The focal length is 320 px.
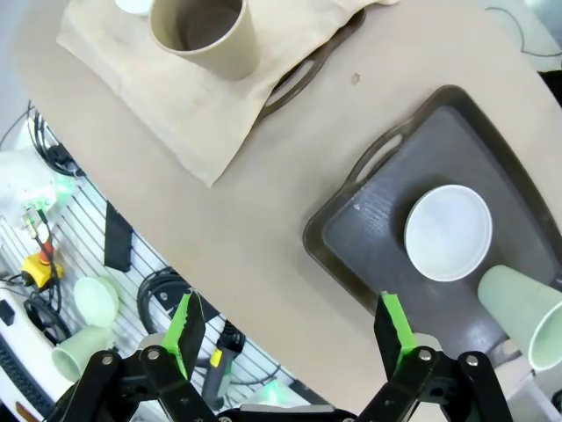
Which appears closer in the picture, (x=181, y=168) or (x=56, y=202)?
(x=181, y=168)

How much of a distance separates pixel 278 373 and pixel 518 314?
48.6 centimetres

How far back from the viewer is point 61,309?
63.1cm

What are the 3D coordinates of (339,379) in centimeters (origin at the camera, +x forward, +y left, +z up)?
(44.5, -8.5, -24.9)

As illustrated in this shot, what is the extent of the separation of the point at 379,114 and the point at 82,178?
0.584 meters

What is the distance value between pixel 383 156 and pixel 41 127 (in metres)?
0.677

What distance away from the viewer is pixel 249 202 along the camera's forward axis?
40.8 centimetres

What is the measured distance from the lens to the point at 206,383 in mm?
588

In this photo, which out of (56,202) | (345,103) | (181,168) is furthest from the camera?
(56,202)

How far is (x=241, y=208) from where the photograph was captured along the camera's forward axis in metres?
0.411

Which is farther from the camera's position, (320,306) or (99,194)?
(99,194)

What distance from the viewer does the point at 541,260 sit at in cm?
38.0

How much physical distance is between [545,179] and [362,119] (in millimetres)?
305

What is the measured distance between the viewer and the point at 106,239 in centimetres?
58.0

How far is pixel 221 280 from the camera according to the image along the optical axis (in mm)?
431

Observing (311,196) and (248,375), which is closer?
(311,196)

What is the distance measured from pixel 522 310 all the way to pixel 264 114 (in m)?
0.385

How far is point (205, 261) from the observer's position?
1.406 feet

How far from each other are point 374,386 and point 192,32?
1.797ft

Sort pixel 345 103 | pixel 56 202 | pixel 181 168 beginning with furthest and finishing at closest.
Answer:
pixel 56 202 → pixel 181 168 → pixel 345 103

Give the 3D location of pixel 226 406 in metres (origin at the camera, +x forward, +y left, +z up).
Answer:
(0.624, 0.131, -0.424)

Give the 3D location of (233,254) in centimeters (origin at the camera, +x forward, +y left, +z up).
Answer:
(42.3, 6.9, -4.9)

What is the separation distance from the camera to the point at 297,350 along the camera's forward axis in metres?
0.441
